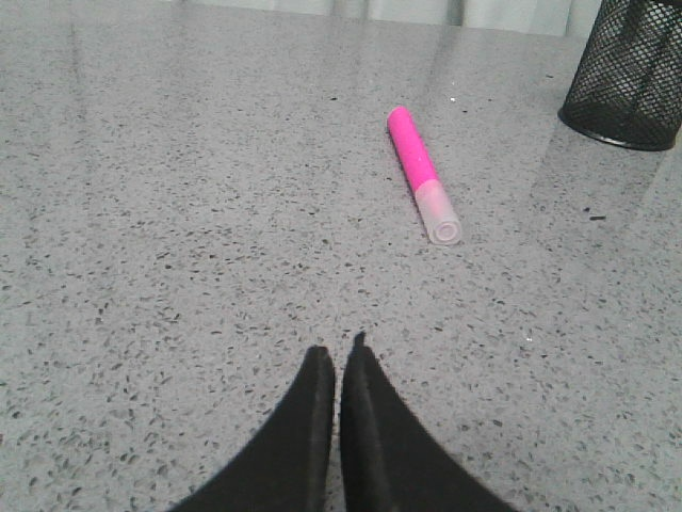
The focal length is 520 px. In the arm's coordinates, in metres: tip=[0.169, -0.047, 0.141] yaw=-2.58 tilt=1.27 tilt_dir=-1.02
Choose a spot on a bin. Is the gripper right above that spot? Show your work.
Bin: pixel (632, 76)
Spot straight below the gripper: (323, 484)
Offset right in the picture ≈ 0.191 m
Offset up in the picture ≈ 0.266 m
Picture right, in the arm's axes = (cos(yaw), sin(yaw)) = (cos(-2.58), sin(-2.58)) = (-0.846, -0.533)
Picture up, in the arm's axes = (-sin(yaw), cos(yaw)) = (0.533, -0.846)
Move = offset right × picture right + offset up × picture up = 0.191 × (-0.846, -0.533) + 0.266 × (0.533, -0.846) = (-0.020, -0.327) m
Target = tip + move = (0.169, -0.047) + (-0.020, -0.327) = (0.149, -0.374) m
Length of the move = √((-0.020)² + (-0.327)²) = 0.328 m
Lined up (within 0.02 m)? 0.328 ≥ 0.02, so no
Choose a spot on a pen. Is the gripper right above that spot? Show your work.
Pen: pixel (421, 173)
Spot straight below the gripper: (323, 484)
Offset right in the picture ≈ 0.045 m
Offset up in the picture ≈ 0.162 m
Picture right, in the arm's axes = (cos(yaw), sin(yaw)) = (cos(-2.58), sin(-2.58)) = (-0.846, -0.533)
Picture up, in the arm's axes = (-sin(yaw), cos(yaw)) = (0.533, -0.846)
Move = offset right × picture right + offset up × picture up = 0.045 × (-0.846, -0.533) + 0.162 × (0.533, -0.846) = (0.048, -0.161) m
Target = tip + move = (0.169, -0.047) + (0.048, -0.161) = (0.217, -0.208) m
Length of the move = √(0.048² + (-0.161)²) = 0.168 m
Lined up (within 0.02 m)? 0.168 ≥ 0.02, so no
